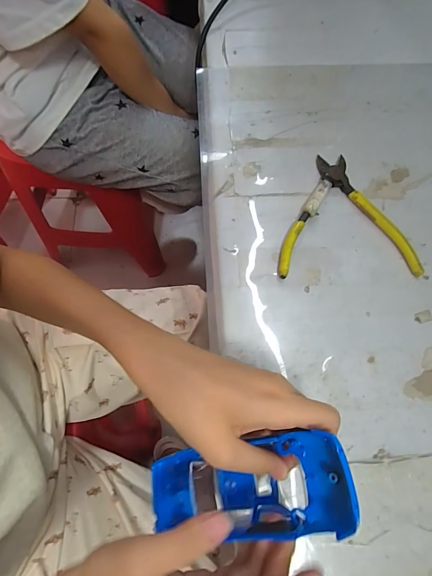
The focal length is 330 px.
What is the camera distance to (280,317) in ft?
0.982

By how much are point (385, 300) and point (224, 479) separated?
21.0cm

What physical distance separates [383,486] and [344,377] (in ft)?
0.276

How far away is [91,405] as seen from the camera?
0.487m

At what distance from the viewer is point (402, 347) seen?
11.52 inches

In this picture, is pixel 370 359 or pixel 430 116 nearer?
pixel 370 359

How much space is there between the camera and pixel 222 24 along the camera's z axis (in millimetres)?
428

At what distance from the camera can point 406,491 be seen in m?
0.256

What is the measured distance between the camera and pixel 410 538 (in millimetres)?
245

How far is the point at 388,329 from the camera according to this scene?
0.299 metres

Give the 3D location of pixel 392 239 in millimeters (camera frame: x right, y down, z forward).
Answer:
(175, -48, 326)

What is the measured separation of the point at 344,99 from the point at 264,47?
0.125m

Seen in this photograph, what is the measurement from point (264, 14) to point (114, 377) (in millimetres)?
538

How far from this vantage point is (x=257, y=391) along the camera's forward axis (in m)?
0.197

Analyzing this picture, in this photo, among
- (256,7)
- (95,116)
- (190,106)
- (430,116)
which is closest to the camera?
(430,116)

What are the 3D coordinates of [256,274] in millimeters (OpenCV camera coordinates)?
(38, -12, 313)

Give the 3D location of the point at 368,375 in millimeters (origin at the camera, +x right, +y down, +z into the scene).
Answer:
(132, 76, 284)

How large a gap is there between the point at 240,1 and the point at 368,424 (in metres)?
0.541

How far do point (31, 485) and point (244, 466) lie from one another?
0.291m

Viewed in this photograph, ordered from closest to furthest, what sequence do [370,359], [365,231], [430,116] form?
1. [370,359]
2. [365,231]
3. [430,116]

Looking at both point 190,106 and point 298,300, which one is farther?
point 190,106

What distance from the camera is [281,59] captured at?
0.404 metres
